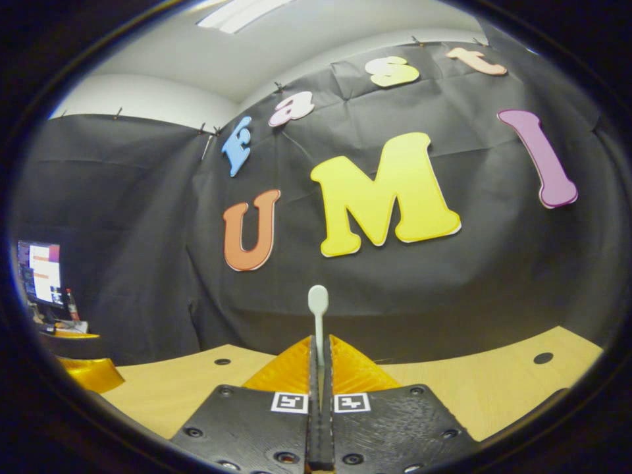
1. Next, the distance between the surface at [416, 189] and the surface at [375, 282].
1. 0.272m
2. 1.247m
3. 2.672m
4. 0.582m
1
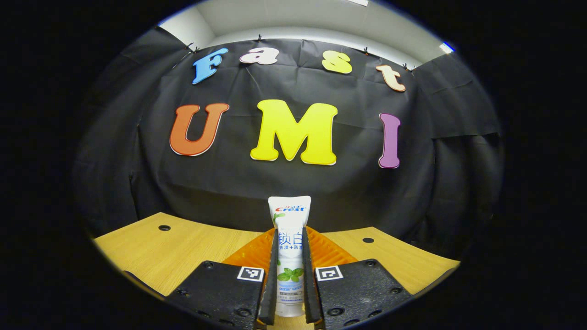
2. Next, the distance between the surface at [230, 98] and the surface at [399, 161].
1. 0.562m
2. 0.871m
3. 0.363m
2
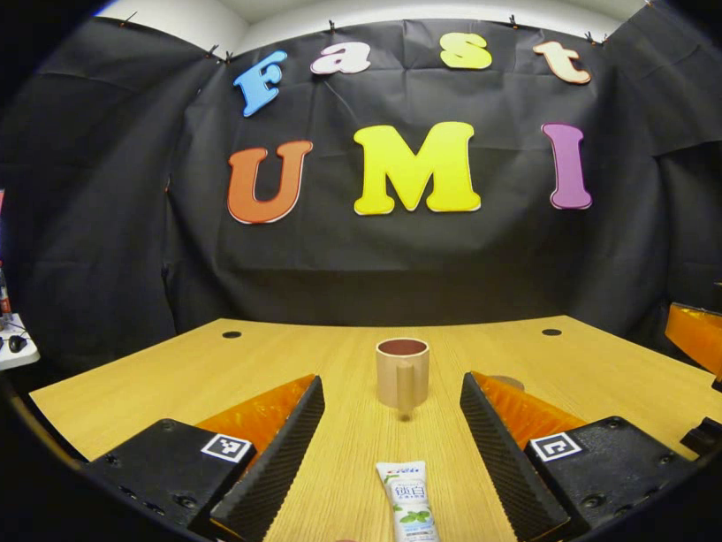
3. Next, the distance between the surface at [281, 116] and the surface at [443, 65].
1. 0.562m
2. 1.209m
1
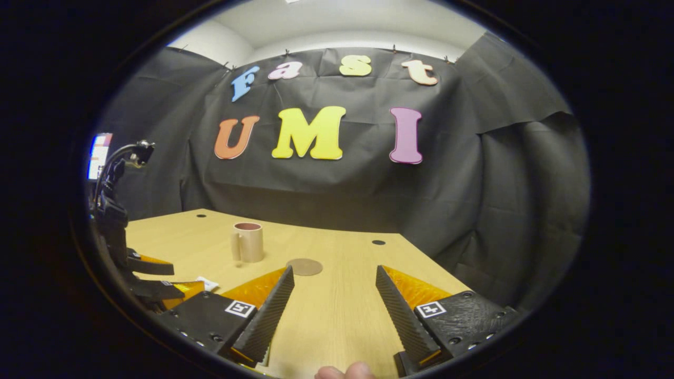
4. Next, the distance between the surface at [426, 130] and the surface at [430, 196].
1. 0.367m
2. 0.083m
3. 0.175m
1
